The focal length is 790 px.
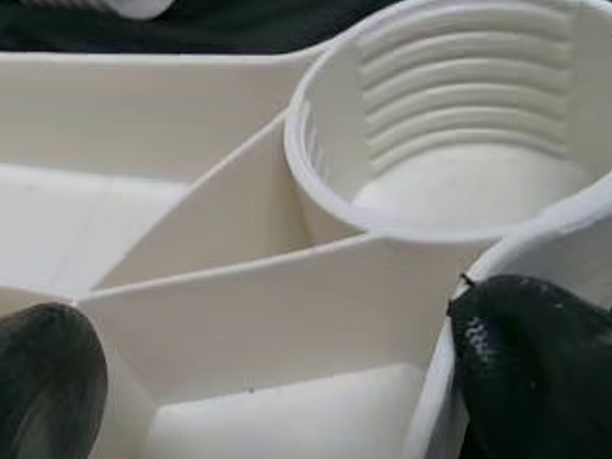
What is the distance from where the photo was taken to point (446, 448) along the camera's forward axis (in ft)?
0.308

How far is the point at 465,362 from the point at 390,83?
0.190 ft

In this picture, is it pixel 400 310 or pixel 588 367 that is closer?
pixel 588 367

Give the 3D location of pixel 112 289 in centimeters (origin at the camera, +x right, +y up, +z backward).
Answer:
(-3.4, -1.0, -13.3)

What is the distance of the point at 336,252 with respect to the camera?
110 millimetres

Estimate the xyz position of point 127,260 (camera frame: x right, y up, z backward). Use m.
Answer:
(-0.031, -0.005, -0.132)

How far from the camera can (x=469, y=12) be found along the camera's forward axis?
0.125m

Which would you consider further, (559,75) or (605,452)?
(559,75)

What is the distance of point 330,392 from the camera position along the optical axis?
12.8 centimetres

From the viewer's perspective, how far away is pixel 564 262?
0.340ft

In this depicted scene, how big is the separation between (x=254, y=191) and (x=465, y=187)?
0.117 ft

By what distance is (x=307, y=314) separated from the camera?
0.392 feet

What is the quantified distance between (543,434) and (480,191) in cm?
6.1

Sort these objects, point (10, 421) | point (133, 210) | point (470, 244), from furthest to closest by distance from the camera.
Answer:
1. point (133, 210)
2. point (470, 244)
3. point (10, 421)

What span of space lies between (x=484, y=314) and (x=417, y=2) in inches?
2.29

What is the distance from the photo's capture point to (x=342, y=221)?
11.1 centimetres

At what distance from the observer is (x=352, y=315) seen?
0.118 meters

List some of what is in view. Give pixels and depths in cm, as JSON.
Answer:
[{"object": "open threaded socket", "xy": [469, 114], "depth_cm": 13.9}]
